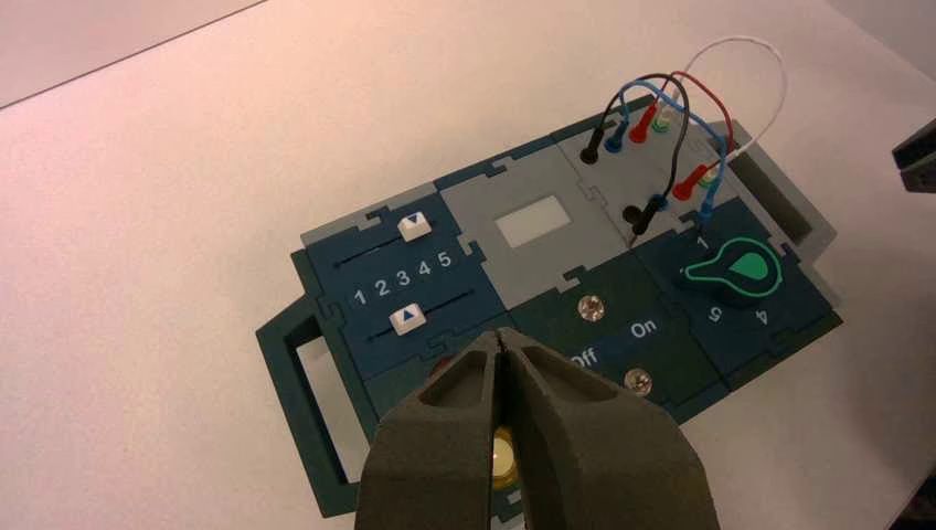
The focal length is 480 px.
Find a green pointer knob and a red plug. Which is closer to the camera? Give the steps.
Green pointer knob: pixel (742, 267), depth: about 30.5 cm
Red plug: pixel (638, 133), depth: about 36.5 cm
Compare the depths: 30.5 < 36.5
Closer to the camera: green pointer knob
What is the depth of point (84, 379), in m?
0.363
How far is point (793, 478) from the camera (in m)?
0.356
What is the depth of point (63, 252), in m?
0.403
